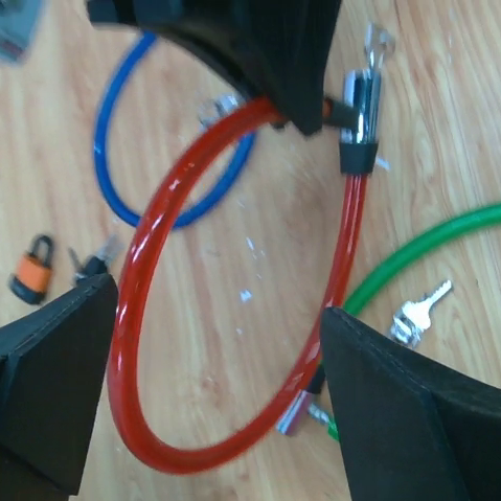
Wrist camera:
(1) left shift needed to align gripper with the orange padlock? (yes/no)
Solution: yes
(2) L/R offset to the small silver key at pixel column 410, row 324 from the tips? (in centimetres) Roughly is fine. Tell me briefly.
Solution: Roughly 13 cm right.
(3) With 5 cm more along my pointing direction, would I still be short of the small silver key at pixel column 410, row 324? (yes/no)
Solution: yes
(4) How much does the wrist need to advance for the fingertips to be even with the orange padlock? (in centimetres) Roughly is fine. Tell me briefly.
Solution: 20 cm ahead.
